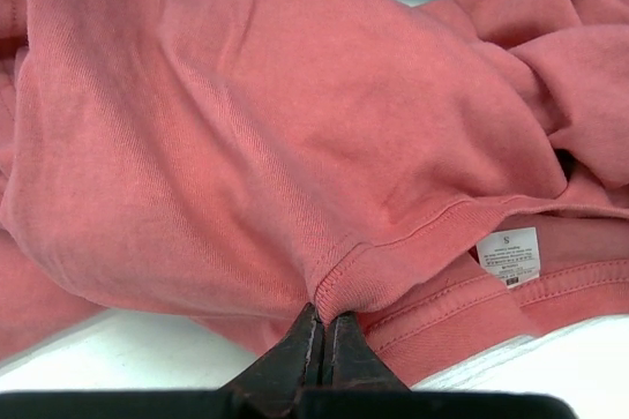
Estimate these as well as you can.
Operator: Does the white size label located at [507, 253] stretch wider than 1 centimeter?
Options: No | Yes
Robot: Yes
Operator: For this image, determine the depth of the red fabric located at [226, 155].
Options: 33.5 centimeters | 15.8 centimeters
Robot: 15.8 centimeters
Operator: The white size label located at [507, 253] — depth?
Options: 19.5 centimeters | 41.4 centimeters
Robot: 19.5 centimeters
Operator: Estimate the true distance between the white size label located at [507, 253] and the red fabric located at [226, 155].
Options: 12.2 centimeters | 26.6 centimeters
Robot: 12.2 centimeters
